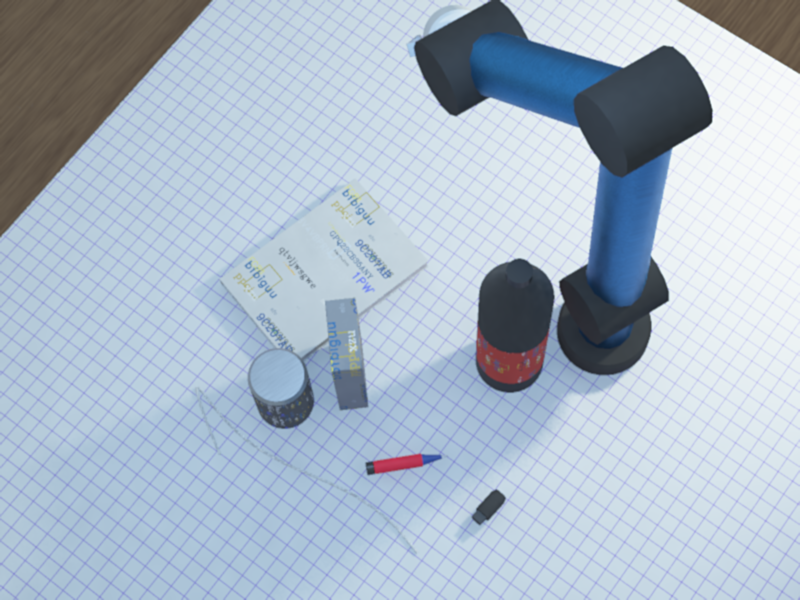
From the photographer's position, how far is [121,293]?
6.888 feet

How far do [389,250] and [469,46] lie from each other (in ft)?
1.527

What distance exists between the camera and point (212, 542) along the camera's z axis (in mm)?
1977

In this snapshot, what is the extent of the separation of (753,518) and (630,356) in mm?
251

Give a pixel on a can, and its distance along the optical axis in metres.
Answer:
[281,388], 1.931 metres

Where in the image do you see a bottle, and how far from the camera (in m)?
[513,325], 1.813 m

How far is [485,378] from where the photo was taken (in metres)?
2.024

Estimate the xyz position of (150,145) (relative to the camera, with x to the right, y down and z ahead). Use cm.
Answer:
(-34.2, -21.2, 217.6)

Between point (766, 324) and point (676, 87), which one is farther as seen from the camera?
point (766, 324)

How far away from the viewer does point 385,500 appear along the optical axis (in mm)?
1990

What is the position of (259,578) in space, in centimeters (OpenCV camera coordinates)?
(-17.3, 34.4, 195.9)

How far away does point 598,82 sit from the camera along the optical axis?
1519 mm

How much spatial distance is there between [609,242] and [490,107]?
19.86 inches

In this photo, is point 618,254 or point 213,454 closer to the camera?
point 618,254

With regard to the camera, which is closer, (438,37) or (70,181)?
(438,37)

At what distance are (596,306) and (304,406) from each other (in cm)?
38.8

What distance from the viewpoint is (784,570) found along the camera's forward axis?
1.945m

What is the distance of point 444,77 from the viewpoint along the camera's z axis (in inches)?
66.26

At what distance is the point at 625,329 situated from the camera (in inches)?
77.22
